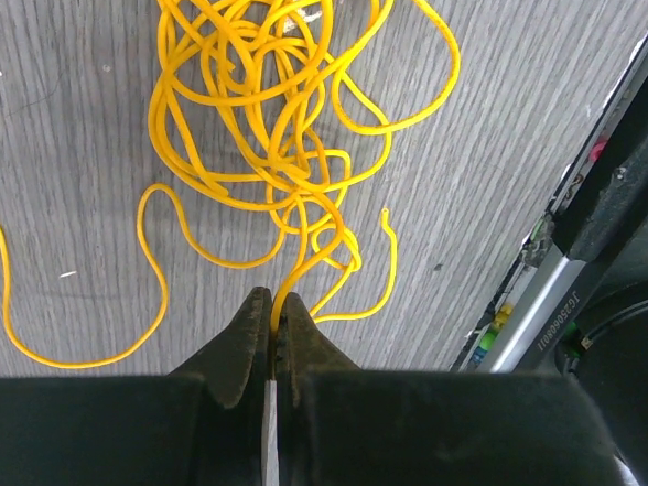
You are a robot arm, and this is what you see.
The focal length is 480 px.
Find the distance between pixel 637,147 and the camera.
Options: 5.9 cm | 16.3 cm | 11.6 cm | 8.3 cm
16.3 cm
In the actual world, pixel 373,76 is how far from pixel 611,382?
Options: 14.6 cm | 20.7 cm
14.6 cm
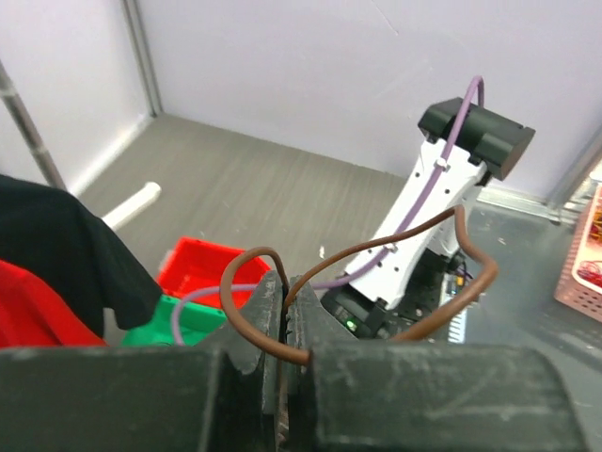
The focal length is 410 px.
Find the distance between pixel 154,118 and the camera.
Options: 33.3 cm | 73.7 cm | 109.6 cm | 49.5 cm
109.6 cm
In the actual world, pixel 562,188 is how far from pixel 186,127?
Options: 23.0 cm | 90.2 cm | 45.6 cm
90.2 cm
